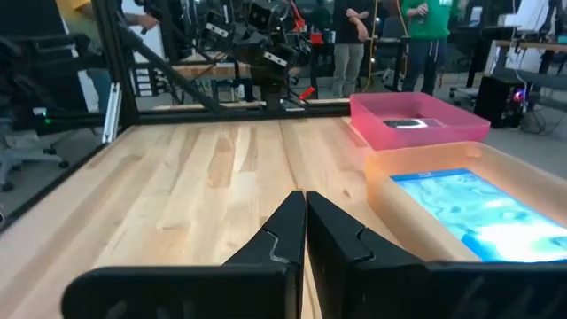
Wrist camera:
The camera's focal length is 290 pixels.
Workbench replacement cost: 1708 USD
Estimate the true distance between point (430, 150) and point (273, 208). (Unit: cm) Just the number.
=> 23.5
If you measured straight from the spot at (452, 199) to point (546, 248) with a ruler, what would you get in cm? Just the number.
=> 9.1
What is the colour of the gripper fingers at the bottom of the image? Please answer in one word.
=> Black
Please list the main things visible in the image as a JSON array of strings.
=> ["wooden tabletop", "robot gripper", "pink container", "orange-tan container", "black frame", "people standing", "office chair"]
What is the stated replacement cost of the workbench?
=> 1708 USD
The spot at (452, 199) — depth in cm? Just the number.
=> 33.8
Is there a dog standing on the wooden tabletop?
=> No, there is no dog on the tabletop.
